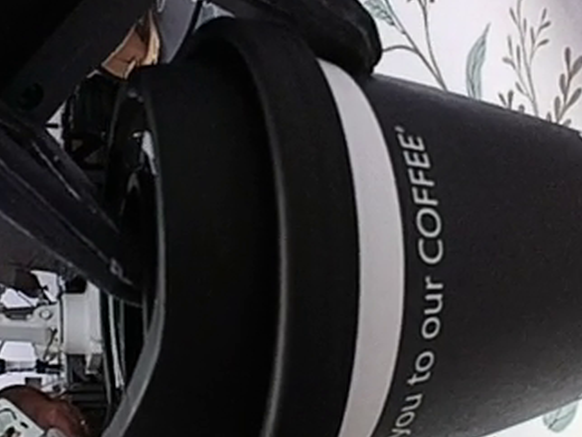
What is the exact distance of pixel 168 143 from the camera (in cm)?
7.7

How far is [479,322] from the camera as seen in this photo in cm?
8.8

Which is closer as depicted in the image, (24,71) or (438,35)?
(24,71)

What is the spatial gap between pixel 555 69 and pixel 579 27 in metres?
0.015

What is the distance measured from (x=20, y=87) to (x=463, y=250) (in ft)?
0.360

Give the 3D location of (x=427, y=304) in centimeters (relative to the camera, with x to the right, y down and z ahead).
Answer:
(1.9, 1.2, 8.3)

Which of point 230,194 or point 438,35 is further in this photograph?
point 438,35

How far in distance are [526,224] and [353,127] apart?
0.034 m

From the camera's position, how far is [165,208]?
2.91 inches

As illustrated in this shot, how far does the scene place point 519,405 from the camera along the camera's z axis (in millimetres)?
103

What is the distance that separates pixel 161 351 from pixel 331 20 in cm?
5.6

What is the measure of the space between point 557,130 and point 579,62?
57mm

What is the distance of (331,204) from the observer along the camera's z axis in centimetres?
7.6

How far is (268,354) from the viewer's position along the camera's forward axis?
0.260 feet

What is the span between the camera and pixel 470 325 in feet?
0.285

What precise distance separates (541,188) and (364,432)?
1.94 inches

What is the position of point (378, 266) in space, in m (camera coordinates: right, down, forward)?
(0.011, 0.006, 0.079)

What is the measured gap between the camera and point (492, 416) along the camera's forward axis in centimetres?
10.0

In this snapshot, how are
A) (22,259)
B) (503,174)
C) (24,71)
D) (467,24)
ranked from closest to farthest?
(503,174), (24,71), (467,24), (22,259)

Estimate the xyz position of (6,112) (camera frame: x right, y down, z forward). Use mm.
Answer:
(-66, -24, 131)

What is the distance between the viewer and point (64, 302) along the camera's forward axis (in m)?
0.986

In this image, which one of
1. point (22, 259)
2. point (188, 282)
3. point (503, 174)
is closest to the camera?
point (188, 282)
